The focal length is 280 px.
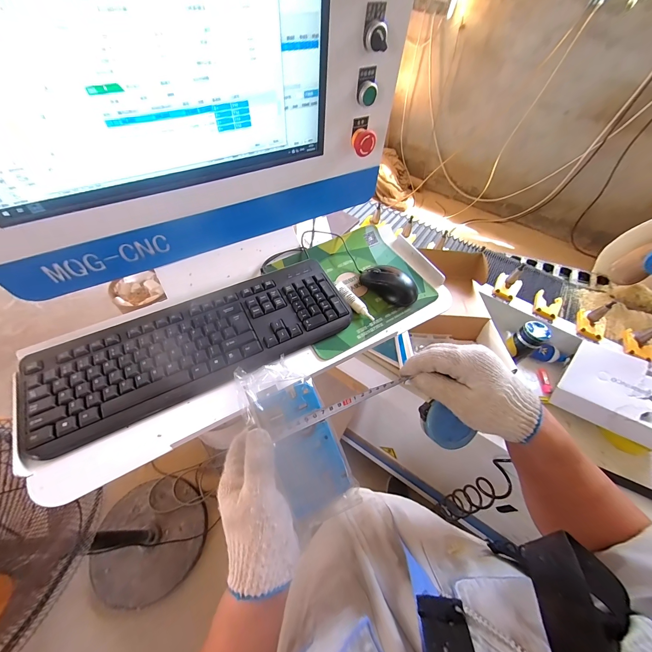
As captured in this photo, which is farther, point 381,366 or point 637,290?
point 637,290

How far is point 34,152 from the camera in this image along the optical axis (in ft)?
0.99

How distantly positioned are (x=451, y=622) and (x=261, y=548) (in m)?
0.15

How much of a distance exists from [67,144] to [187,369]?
28.5 cm

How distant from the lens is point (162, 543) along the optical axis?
1.18 m

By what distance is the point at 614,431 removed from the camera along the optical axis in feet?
2.40

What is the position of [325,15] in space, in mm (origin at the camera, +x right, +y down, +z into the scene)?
(0, -372, 338)

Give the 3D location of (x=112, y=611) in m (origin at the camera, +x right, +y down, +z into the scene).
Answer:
(-0.817, 1.092, 1.081)

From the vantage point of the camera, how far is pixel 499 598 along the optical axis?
0.719 ft

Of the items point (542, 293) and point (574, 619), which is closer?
point (574, 619)

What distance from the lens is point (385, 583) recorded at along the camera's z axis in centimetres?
26.5

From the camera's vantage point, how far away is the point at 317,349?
439 millimetres

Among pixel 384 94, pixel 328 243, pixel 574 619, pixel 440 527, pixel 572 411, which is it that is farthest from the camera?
pixel 572 411

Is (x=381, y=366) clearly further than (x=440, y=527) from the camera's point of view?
Yes

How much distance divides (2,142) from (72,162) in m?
0.05

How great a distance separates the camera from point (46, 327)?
188.7cm

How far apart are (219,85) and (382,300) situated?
0.37m

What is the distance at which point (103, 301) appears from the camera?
203.2 cm

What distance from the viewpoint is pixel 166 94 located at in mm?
318

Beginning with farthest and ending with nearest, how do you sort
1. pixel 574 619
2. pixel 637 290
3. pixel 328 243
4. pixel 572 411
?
1. pixel 637 290
2. pixel 572 411
3. pixel 328 243
4. pixel 574 619

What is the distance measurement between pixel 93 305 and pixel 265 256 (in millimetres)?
2140

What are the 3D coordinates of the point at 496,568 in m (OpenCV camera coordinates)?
(0.155, 0.220, 0.257)

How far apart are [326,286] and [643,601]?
463 millimetres
